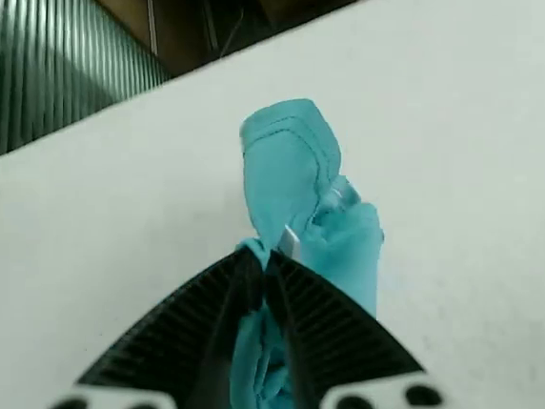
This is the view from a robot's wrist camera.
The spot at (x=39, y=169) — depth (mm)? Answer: I'd say 518 mm.
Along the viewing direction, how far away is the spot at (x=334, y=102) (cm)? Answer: It's about 40.7 cm away.
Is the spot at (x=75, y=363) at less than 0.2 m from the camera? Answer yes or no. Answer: no
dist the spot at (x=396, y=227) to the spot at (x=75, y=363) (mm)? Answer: Just about 325 mm.
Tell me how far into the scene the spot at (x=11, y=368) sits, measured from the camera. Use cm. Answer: That's 44.2 cm.
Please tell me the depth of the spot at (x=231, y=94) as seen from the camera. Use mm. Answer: The depth is 453 mm.
